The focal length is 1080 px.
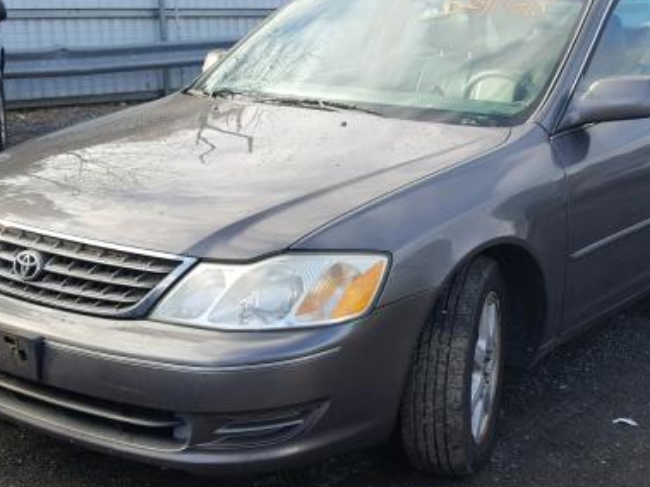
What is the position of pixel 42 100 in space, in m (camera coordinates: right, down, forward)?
(-3.15, -1.59, 12.35)

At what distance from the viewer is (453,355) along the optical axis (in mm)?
3193

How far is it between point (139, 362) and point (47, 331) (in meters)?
0.31

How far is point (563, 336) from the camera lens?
385 cm

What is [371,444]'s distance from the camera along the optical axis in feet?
10.2

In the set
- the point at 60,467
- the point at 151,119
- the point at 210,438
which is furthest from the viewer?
the point at 151,119

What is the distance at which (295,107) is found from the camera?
4.07 metres

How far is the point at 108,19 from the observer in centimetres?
1376

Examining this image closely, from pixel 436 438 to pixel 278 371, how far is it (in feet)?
2.22

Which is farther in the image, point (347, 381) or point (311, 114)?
point (311, 114)

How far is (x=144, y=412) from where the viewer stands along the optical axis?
2.94 metres

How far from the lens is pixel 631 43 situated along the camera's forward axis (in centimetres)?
430

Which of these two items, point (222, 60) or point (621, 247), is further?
point (222, 60)

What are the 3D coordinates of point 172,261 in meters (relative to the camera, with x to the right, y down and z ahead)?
(-0.41, 0.05, 2.93)

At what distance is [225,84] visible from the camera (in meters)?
4.58

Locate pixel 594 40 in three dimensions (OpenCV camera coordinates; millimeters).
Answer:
(1001, -756, 4003)

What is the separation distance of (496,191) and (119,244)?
46.5 inches

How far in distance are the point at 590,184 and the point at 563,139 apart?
20cm

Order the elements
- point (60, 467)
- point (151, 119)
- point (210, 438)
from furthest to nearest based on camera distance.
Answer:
point (151, 119)
point (60, 467)
point (210, 438)

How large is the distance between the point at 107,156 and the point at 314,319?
1.13 m

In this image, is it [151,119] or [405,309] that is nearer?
[405,309]

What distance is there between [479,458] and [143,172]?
1.41 metres

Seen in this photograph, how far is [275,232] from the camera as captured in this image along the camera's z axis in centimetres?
297
